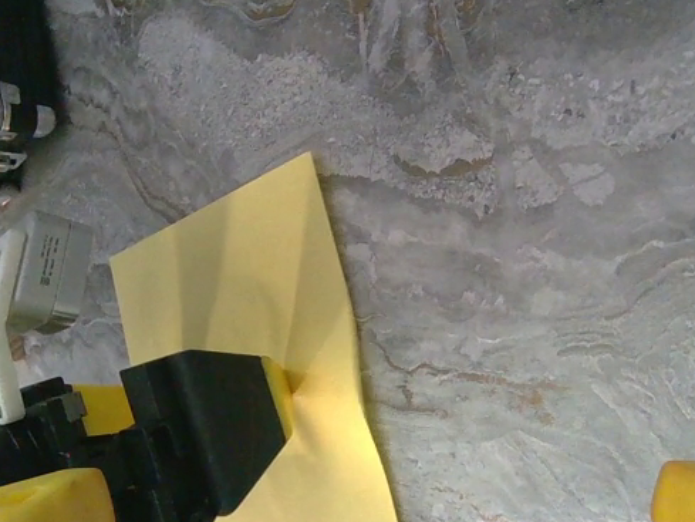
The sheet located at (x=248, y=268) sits 10.6 inches from the camera.
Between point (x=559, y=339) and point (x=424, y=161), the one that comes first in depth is point (x=559, y=339).
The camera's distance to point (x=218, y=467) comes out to 7.5 inches.
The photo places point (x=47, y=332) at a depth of 9.0 inches.
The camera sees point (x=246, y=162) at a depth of 10.4 inches.
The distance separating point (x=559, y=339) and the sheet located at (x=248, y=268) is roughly 6.0 inches.
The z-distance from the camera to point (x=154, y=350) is 13.1 inches.
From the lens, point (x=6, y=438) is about 7.5 inches away.
